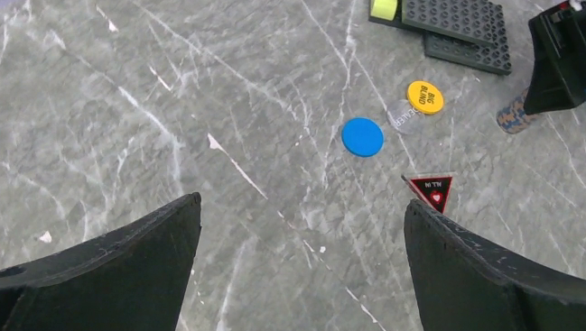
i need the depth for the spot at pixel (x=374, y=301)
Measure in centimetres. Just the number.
38.5
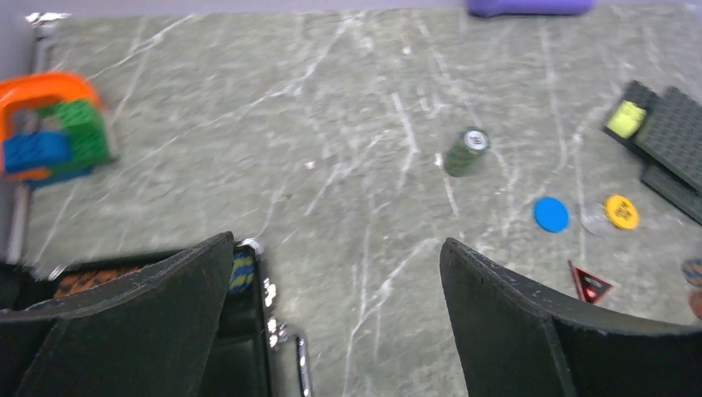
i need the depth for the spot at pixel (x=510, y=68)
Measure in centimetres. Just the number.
57.7
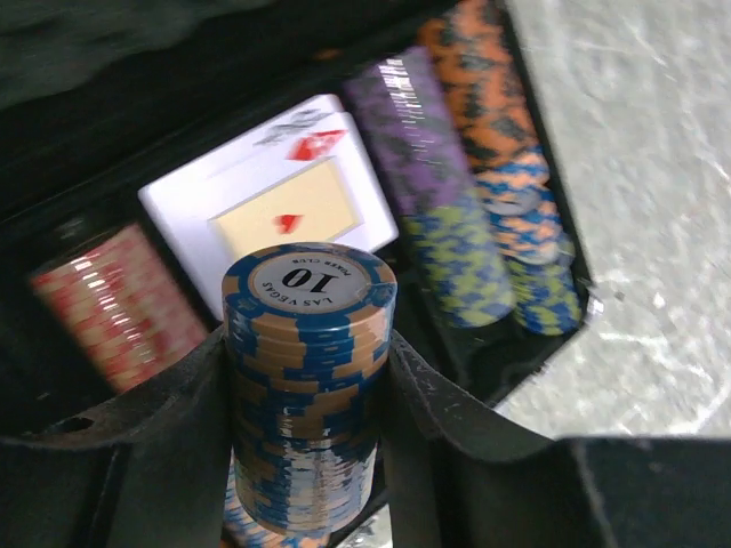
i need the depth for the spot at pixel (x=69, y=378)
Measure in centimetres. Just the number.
19.3
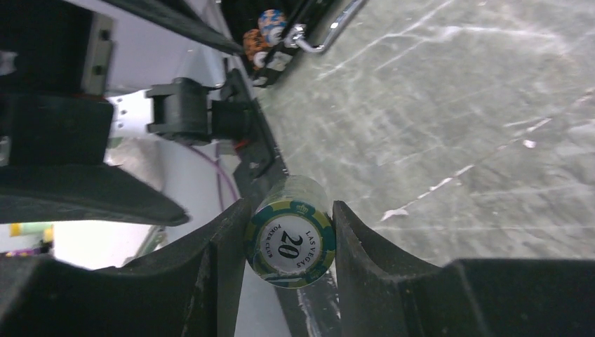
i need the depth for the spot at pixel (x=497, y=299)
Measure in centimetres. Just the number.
3.1
